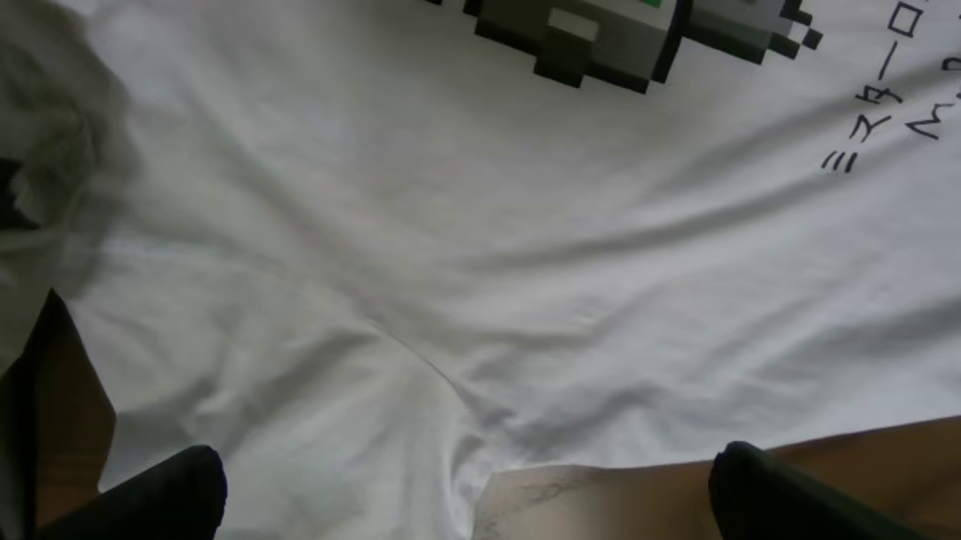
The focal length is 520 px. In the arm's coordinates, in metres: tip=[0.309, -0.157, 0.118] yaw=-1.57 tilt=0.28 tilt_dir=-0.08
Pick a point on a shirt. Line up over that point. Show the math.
Shirt: pixel (434, 240)
Spot straight below the gripper: (460, 315)
Offset right in the picture ≈ -0.011 m
Offset up in the picture ≈ 0.031 m
Picture right, in the arm's axes = (cos(yaw), sin(yaw)) = (cos(-1.57), sin(-1.57)) = (0.001, -1.000)
Picture up, in the arm's axes = (-sin(yaw), cos(yaw)) = (1.000, 0.001)
Move = offset right × picture right + offset up × picture up = -0.011 × (0.001, -1.000) + 0.031 × (1.000, 0.001) = (0.031, 0.011) m
New position = tip + move = (0.309, -0.157) + (0.031, 0.011) = (0.340, -0.146) m
Length of the move = √(0.031² + 0.011²) = 0.033 m
Lined up before the move (within 0.02 m)? 0.033 ≥ 0.02, so no
